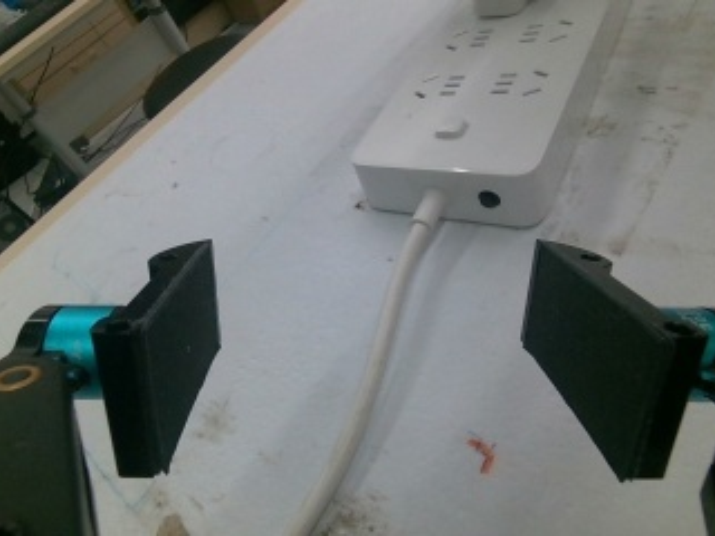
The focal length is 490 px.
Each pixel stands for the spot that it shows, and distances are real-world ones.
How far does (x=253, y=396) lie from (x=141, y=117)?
90.64 inches

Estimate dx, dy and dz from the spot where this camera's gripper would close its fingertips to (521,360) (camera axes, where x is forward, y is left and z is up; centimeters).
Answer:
(5.8, -5.4, -2.5)

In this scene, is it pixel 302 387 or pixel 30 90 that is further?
pixel 30 90

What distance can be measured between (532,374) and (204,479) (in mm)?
127

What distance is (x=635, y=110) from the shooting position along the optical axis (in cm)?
22.9

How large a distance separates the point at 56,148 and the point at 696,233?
1767 millimetres

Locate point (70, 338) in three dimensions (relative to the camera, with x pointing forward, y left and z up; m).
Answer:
(0.079, 0.049, -0.012)

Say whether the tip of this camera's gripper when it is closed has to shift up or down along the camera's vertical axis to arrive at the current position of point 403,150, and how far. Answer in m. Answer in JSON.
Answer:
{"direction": "up", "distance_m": 0.060}

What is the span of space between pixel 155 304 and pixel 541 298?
83 mm

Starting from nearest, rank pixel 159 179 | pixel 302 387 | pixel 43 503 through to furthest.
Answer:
pixel 43 503, pixel 302 387, pixel 159 179

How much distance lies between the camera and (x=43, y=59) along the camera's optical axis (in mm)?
1490

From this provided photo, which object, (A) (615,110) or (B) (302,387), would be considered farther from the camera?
(A) (615,110)

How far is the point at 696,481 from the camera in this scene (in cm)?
13.5

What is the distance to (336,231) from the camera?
0.246 metres

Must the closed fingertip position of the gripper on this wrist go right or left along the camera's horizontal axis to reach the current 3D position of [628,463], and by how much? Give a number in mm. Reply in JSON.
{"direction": "right", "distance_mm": 40}

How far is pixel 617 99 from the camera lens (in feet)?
0.781

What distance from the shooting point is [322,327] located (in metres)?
0.210

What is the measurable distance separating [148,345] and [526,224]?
0.169m

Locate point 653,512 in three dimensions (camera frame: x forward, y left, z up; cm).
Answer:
(13.3, -7.9, -6.5)

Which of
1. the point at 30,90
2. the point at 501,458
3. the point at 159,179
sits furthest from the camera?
the point at 30,90

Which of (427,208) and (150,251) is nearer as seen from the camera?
(427,208)

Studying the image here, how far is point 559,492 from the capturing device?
0.143m

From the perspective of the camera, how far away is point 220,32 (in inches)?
98.37

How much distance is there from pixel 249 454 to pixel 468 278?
11.1cm

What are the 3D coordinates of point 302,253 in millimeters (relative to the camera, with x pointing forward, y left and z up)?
(244, 28, 7)

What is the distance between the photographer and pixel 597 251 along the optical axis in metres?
0.190

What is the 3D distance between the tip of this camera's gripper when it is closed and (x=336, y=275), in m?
0.114
